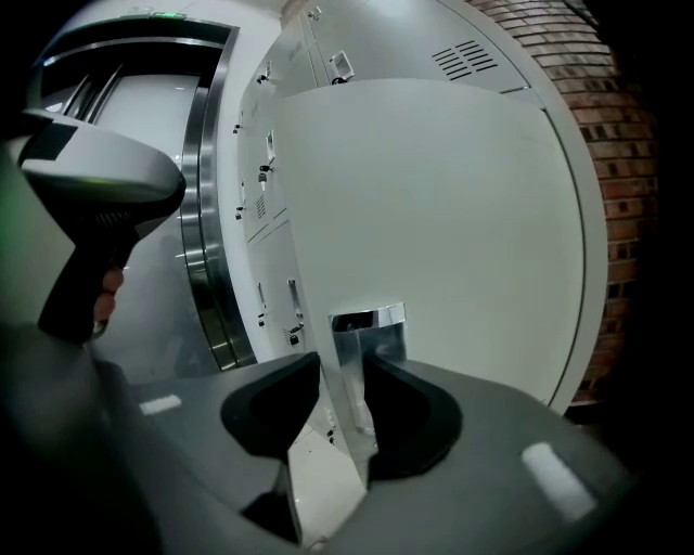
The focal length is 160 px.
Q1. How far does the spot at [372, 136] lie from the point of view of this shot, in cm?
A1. Its depth is about 18.8 centimetres.

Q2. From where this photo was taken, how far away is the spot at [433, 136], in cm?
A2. It's about 14.0 centimetres away.

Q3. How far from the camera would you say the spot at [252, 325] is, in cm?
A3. Estimated at 63.8 centimetres.

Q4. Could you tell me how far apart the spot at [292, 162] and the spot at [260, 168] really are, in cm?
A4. ~11.9 centimetres

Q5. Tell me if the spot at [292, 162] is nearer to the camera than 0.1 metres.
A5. No.

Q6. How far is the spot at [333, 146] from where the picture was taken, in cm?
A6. Looks like 23.7 centimetres.

